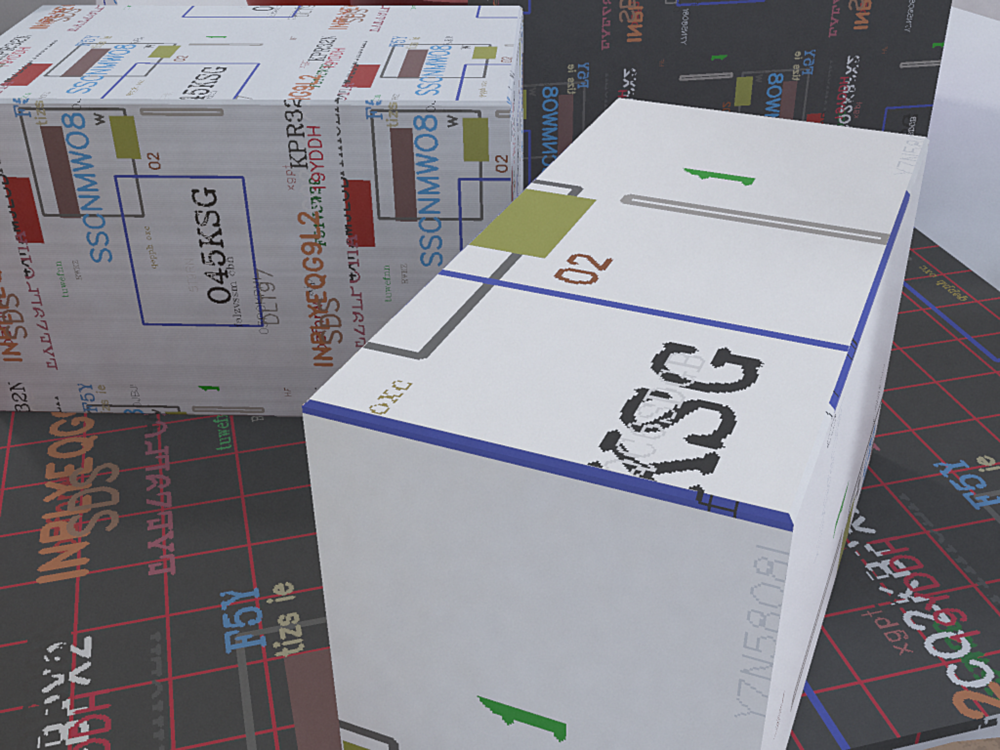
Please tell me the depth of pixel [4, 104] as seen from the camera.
24.0 centimeters.
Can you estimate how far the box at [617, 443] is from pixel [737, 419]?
1.6 centimeters.
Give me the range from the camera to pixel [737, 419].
14.6 centimeters.
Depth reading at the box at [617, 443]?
14.2 centimeters.
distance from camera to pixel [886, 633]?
21.6 centimeters.
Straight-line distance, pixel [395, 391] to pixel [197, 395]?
13.5 centimeters.
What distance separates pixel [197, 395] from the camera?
27.5 centimeters.
